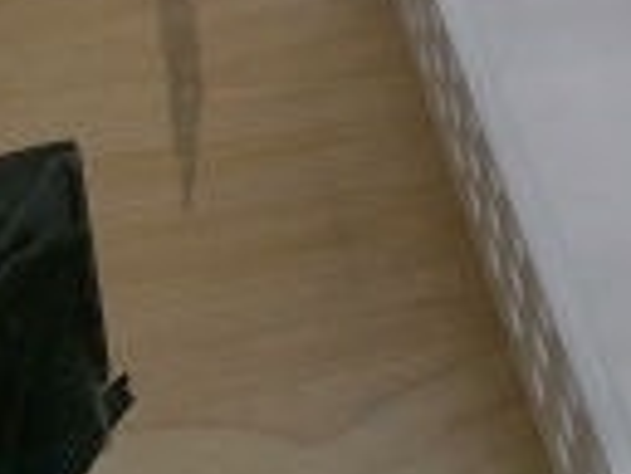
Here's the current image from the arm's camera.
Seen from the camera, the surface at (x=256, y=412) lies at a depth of 9 inches.
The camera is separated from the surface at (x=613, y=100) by 11 inches.
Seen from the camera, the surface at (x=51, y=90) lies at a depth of 12 inches.
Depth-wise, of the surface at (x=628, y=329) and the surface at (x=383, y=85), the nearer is the surface at (x=628, y=329).
